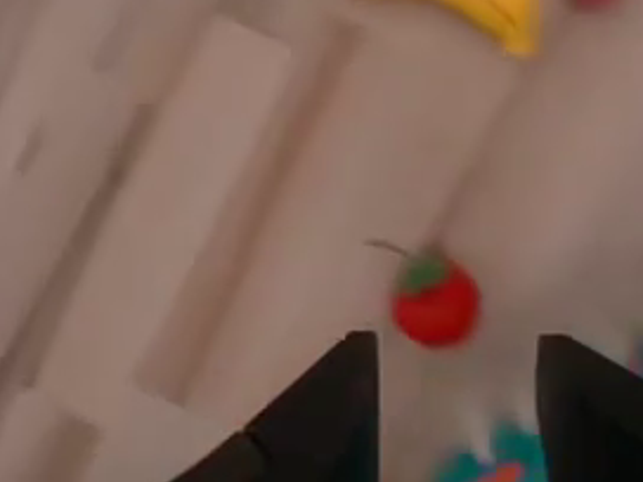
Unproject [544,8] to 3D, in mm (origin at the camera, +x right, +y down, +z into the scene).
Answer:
(101, -105, 339)

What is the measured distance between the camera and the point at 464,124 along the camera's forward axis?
35.0 centimetres

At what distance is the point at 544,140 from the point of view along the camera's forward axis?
1.139 feet

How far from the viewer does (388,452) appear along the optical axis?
1.234ft

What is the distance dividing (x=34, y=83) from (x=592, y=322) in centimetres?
28.6

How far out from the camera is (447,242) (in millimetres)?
359

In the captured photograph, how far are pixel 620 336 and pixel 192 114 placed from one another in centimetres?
22.8

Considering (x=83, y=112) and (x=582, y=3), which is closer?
(x=582, y=3)

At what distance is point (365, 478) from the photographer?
0.09m

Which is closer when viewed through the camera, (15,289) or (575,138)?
(575,138)

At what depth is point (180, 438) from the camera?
0.39 metres

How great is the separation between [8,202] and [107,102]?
0.225ft

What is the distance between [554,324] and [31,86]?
27.1cm

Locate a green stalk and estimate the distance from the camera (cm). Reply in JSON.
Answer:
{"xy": [424, 272], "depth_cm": 33.5}

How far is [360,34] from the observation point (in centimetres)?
34.9

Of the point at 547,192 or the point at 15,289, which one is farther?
the point at 15,289

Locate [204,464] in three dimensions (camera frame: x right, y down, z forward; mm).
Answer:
(-10, 20, 69)

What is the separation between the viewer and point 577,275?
0.35 meters
